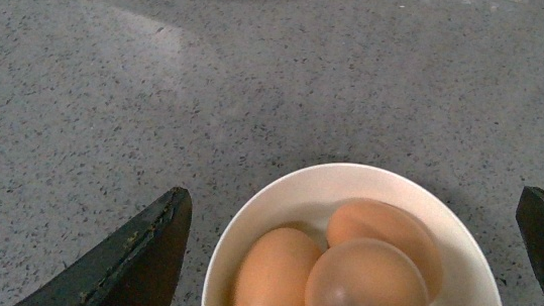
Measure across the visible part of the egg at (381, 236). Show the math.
Actual size ≈ 5.3 cm
Opposite edges: (335, 211), (442, 269)
Size in pixels = √((442 − 335)² + (269 − 211)²) = 122 px
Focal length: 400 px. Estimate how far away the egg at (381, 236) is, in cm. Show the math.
Depth = focal length × actual size ÷ size in pixels = 400 × 5.3 ÷ 122 = 17.4 cm
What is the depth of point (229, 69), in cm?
28.4
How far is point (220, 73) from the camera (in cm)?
28.0
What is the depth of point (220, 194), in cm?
22.4
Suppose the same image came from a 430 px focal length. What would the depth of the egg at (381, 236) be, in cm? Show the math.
Depth = focal length × actual size ÷ size in pixels = 430 × 5.3 ÷ 122 = 18.7 cm
